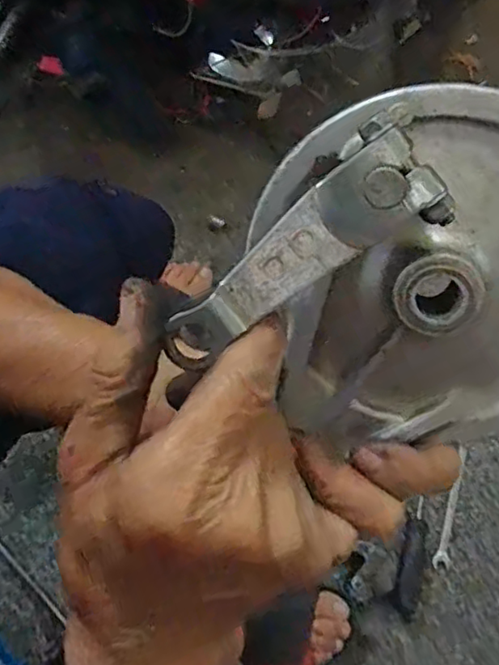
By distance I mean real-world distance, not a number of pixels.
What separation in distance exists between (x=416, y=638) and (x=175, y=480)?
65.6 cm

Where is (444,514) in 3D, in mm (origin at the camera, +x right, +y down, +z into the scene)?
(229, 209, 753)

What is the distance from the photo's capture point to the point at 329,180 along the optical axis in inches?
7.31

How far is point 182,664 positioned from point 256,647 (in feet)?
1.67

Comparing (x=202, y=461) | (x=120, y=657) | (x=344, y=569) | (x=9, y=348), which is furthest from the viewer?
(x=344, y=569)

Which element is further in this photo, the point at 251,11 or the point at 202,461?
the point at 251,11

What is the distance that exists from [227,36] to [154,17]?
0.11 meters

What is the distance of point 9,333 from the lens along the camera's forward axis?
0.27 m

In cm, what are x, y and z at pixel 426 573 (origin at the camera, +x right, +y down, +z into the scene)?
(20.0, 26.6, 73.2)

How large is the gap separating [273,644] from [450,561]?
0.23 metres

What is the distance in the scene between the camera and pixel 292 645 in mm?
667

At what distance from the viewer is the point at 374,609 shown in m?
0.72

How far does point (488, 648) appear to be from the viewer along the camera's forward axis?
0.72 m

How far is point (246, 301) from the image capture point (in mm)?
194

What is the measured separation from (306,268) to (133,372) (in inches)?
2.49

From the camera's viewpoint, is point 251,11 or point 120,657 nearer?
point 120,657

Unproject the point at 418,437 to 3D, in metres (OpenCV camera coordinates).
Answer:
(0.064, 0.038, 0.239)

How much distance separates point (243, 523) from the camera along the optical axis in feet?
0.58

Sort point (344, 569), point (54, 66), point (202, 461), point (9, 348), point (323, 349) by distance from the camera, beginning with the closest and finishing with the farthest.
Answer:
point (202, 461)
point (323, 349)
point (9, 348)
point (344, 569)
point (54, 66)

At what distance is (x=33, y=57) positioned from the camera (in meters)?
0.83

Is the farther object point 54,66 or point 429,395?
point 54,66

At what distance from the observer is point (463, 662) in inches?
28.17
